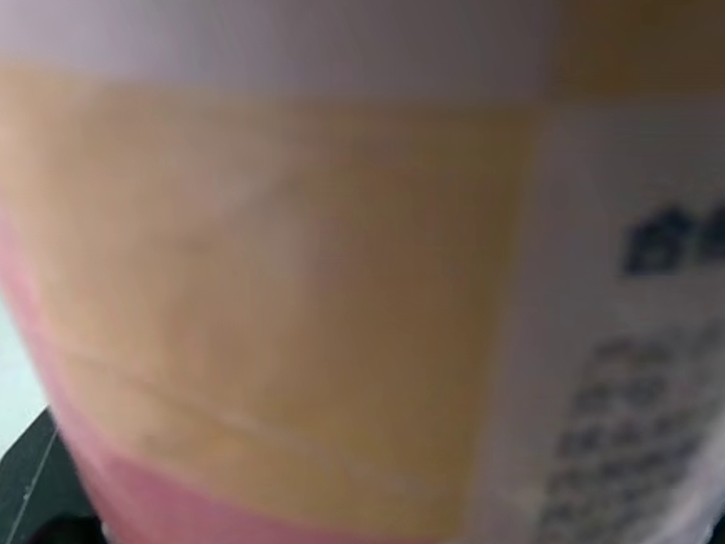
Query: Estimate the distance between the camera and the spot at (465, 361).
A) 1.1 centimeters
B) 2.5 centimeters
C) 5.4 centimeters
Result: C)
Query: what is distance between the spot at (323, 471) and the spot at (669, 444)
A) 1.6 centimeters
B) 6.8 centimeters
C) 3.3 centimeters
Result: C)
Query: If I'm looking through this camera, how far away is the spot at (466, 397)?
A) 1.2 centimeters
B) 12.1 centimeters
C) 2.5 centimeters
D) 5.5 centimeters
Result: D)
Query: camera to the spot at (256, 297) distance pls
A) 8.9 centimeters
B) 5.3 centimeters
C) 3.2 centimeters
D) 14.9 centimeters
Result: B)
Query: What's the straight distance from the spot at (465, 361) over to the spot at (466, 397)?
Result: 0.3 centimeters
